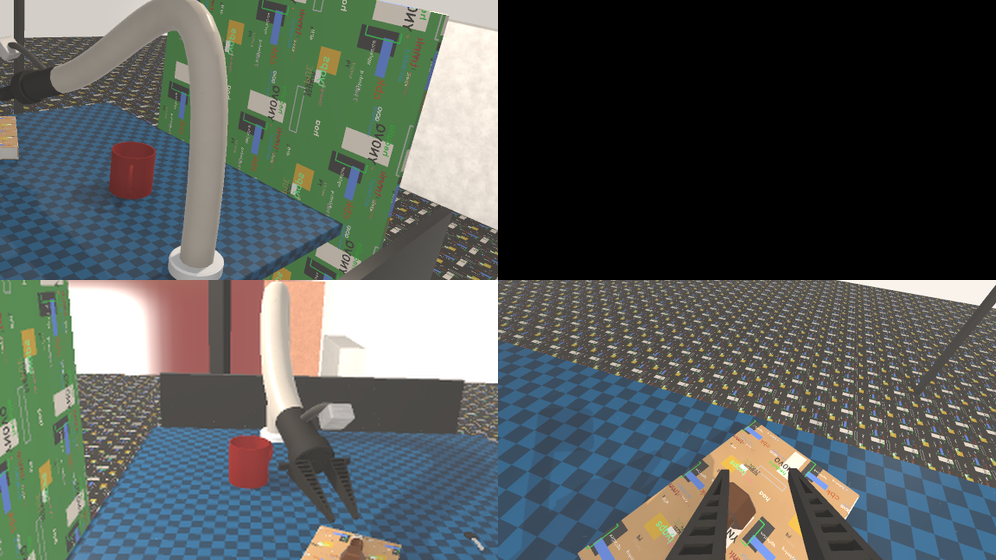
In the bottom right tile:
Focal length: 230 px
Relative to the camera, the surface at (x=507, y=354) sits at a depth of 0.364 metres.
Seen from the camera, of the book at (x=751, y=472) and the surface at (x=602, y=336) the further one is the surface at (x=602, y=336).
In camera coordinates, the surface at (x=900, y=401) has a depth of 1.553 metres.
Depth-wise, of the surface at (x=682, y=325) and the surface at (x=601, y=469), the nearer is the surface at (x=601, y=469).
Seen from the camera, the surface at (x=847, y=350) lies at a depth of 1.987 metres.
The depth of the surface at (x=781, y=481) is 0.215 metres.
